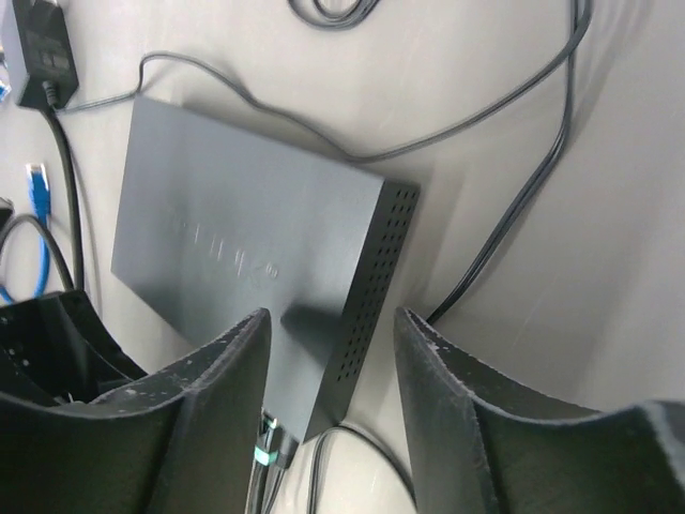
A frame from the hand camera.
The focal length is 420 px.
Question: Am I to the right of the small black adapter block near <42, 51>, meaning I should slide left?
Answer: yes

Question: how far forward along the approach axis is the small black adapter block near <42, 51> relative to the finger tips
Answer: 22.6 centimeters

